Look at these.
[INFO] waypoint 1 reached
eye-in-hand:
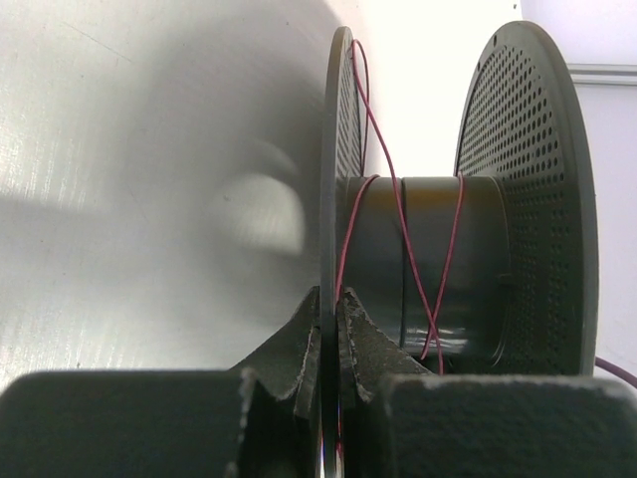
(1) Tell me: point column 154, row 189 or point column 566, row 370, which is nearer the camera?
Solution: point column 566, row 370
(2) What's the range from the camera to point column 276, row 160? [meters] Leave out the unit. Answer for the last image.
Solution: 0.204
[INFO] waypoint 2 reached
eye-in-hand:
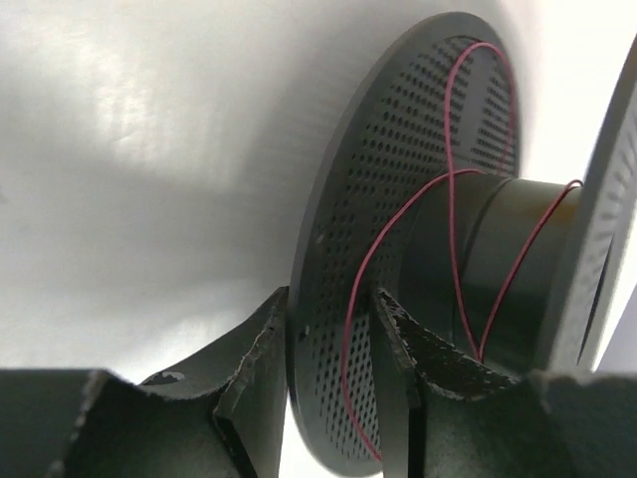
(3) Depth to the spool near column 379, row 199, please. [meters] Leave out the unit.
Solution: 0.149
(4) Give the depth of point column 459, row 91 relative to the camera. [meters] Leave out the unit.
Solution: 0.174
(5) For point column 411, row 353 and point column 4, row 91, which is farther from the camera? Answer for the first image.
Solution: point column 411, row 353
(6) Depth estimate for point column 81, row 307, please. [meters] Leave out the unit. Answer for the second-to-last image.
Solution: 0.136
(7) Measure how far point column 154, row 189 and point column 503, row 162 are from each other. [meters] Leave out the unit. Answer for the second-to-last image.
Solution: 0.128
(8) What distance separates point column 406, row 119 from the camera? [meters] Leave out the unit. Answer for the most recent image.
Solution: 0.151
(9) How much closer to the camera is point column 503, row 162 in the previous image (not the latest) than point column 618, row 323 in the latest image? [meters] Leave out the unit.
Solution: 0.535
